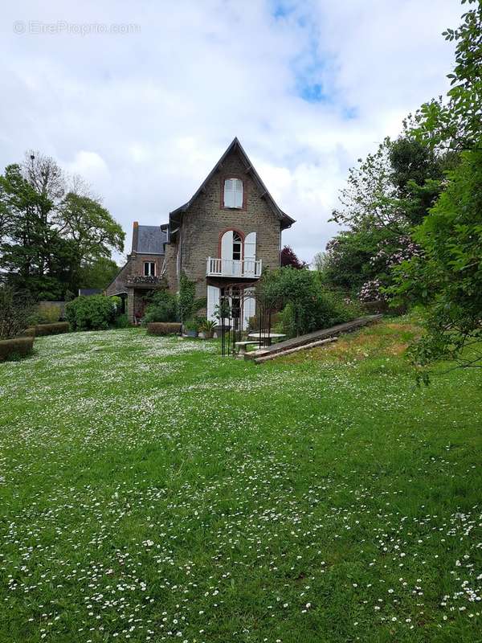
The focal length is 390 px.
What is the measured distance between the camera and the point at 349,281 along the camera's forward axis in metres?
21.4

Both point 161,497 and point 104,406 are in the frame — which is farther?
point 104,406

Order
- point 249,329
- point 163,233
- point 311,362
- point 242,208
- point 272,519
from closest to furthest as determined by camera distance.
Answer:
point 272,519 < point 311,362 < point 249,329 < point 242,208 < point 163,233

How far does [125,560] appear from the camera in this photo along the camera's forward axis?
3086 millimetres

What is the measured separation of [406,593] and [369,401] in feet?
14.1

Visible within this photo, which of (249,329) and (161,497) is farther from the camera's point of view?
(249,329)

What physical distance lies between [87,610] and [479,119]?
4.55 m

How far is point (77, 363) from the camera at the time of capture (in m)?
13.3

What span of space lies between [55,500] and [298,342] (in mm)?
9077

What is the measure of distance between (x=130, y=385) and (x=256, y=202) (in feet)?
58.7

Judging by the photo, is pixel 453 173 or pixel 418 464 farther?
pixel 418 464

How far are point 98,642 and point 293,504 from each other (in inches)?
76.3

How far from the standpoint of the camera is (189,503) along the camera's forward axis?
391 cm

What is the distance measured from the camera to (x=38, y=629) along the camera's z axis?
2.49 m

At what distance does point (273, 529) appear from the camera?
335cm

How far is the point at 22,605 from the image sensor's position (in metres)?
2.72

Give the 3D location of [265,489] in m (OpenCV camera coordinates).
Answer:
(0.25, 1.74, 4.06)

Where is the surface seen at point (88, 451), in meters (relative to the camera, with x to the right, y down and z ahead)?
(-2.10, 1.79, 5.39)

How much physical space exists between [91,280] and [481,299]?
160 feet

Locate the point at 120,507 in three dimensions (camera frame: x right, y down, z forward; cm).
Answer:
(-120, 186, 392)

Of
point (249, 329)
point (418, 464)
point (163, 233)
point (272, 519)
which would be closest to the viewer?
point (272, 519)

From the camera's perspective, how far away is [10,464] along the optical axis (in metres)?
5.13

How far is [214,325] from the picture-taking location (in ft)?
65.4
